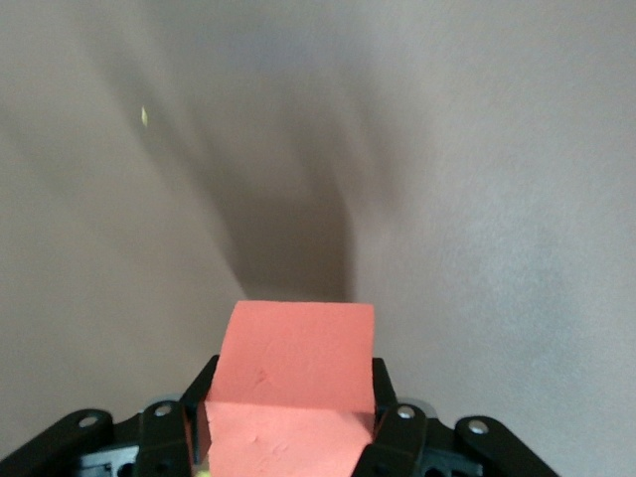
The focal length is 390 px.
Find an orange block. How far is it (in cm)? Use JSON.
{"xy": [290, 406], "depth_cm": 12.0}
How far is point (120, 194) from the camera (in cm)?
22.7
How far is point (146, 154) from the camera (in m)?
0.213
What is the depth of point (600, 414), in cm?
22.2
